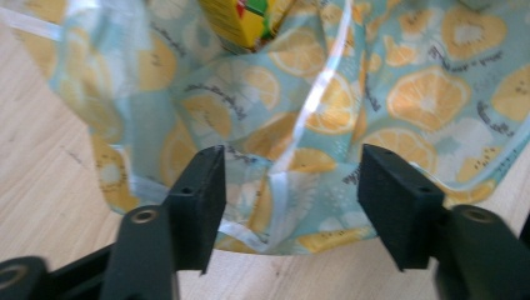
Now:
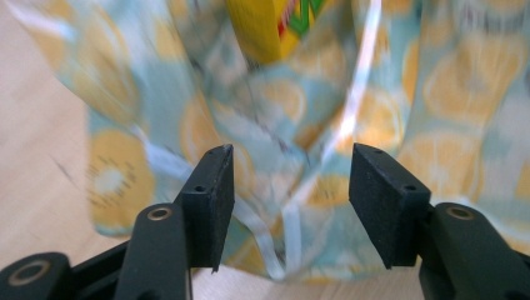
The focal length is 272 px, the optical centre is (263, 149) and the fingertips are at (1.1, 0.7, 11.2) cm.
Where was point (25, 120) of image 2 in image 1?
[31, 118]
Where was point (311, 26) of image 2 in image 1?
[271, 8]
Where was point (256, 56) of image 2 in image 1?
[227, 36]
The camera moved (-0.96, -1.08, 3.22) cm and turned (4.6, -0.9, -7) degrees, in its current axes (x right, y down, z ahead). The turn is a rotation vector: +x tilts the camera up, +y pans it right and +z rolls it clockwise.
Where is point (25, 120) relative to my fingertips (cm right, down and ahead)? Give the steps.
In image 1: (31, 118)
Lens distortion: small
Corrected for the turn = (31, 118) rotated by (-4.6, 0.9, 7) degrees = (45, 113)
Shift in x = 45 - 25 = 20 px
Pixels from centre = 45 - 263 = -218 px
Depth = (focal length × move right - pixels from centre × move ahead) / shift = (272 × (-0.96) - (-218) × 3.22) / 20 = (-261.12 - (-701.96)) / 20 = 440.84 / 20 = 22.0 cm
Right of the camera ≈ -19.5 cm
Down from the camera ≈ -2.4 cm
From the fingertips = (right, down, depth) - fingertips = (-19.5, -2.4, 22.0) - (1.1, 0.7, 11.2) = (-20.6, -3.1, 10.8) cm
Would the fingertips close on that exact spot? no
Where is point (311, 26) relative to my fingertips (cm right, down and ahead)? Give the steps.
In image 1: (271, 8)
Lens distortion: small
Corrected for the turn = (271, 8) rotated by (-4.6, 0.9, 7) degrees = (290, 37)
Shift in x = 290 - 311 = -21 px
Pixels from centre = 290 - 263 = 27 px
Depth = (focal length × move right - pixels from centre × move ahead) / shift = (272 × (-0.96) - 27 × 3.22) / (-21) = (-261.12 - 86.94) / (-21) = -348.06 / (-21) = 16.6 cm
Right of the camera = (x - centre x) × depth / focal length = (311 - 263) × 16.6 / 272 = 2.9 cm
Down from the camera = (y - centre y) × depth / focal length = (26 - 149) × 16.6 / 272 = -7.5 cm
From the fingertips = (right, down, depth) - fingertips = (2.9, -7.5, 16.6) - (1.1, 0.7, 11.2) = (1.8, -8.2, 5.4) cm
Would the fingertips close on that exact spot? no
